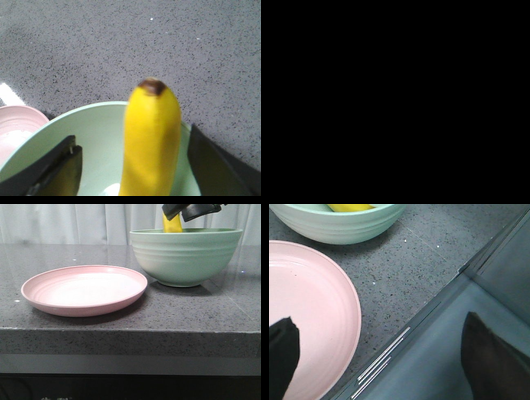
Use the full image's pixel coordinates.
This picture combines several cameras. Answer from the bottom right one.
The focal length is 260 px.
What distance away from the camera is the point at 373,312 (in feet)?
1.025

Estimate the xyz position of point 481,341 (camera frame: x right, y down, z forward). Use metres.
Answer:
(0.030, 0.014, 0.097)

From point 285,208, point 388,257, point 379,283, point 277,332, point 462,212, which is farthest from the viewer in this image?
point 462,212

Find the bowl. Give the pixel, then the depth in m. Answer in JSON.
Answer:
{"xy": [340, 221], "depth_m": 0.248}

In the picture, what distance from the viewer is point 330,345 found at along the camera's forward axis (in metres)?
0.278

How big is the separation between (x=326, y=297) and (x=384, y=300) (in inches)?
2.75

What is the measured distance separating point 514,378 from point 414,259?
29.5 cm

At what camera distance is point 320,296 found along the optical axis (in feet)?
0.998

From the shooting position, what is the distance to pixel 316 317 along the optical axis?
292mm

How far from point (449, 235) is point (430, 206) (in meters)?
0.063

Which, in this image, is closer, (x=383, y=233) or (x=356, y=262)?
(x=356, y=262)

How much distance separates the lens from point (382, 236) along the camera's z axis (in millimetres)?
371

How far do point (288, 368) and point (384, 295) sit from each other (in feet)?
0.768

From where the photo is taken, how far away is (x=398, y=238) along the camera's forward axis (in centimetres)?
37.5

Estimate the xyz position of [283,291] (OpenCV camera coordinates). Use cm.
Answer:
(-13.5, -1.3, 29.8)

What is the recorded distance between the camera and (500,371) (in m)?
0.086

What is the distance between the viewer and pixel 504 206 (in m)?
0.454

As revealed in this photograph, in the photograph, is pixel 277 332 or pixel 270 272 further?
pixel 270 272

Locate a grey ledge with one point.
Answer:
(515, 272)
